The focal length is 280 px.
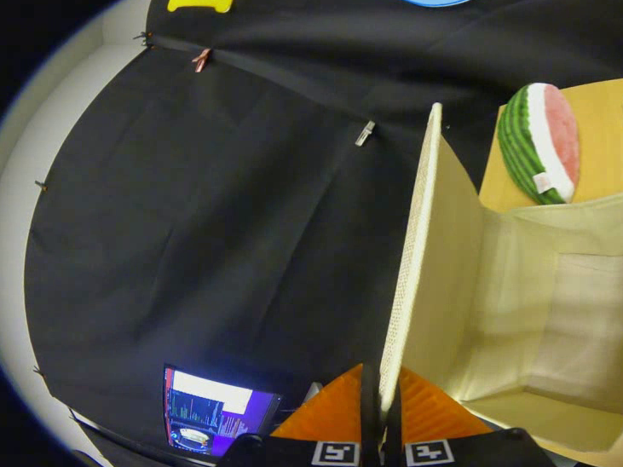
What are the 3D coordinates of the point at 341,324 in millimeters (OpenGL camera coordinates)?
(92, -355, -909)

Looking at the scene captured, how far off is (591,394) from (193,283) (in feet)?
3.219

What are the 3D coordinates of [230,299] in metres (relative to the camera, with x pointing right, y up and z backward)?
(-0.264, -0.228, -0.840)

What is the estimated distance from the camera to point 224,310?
0.835 metres

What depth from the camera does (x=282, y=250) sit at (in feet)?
2.889

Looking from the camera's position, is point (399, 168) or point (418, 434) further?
point (399, 168)

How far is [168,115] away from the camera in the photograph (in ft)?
2.536

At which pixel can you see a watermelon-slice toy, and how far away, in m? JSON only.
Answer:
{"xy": [540, 141], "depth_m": 0.313}

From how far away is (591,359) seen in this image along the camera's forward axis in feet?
0.627

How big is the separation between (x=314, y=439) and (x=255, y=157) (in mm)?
878

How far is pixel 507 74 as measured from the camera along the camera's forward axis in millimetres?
500

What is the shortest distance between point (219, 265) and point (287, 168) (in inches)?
15.88

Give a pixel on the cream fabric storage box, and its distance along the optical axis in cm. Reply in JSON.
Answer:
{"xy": [589, 218], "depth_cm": 18.6}

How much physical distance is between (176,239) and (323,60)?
0.786 metres

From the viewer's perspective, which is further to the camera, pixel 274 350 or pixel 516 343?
pixel 274 350

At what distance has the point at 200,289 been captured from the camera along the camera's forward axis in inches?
32.27

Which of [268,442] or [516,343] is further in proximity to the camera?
[516,343]

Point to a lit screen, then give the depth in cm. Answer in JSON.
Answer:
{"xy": [213, 417], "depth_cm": 67.2}

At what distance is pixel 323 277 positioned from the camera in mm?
903

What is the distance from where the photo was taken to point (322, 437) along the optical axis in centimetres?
7.2
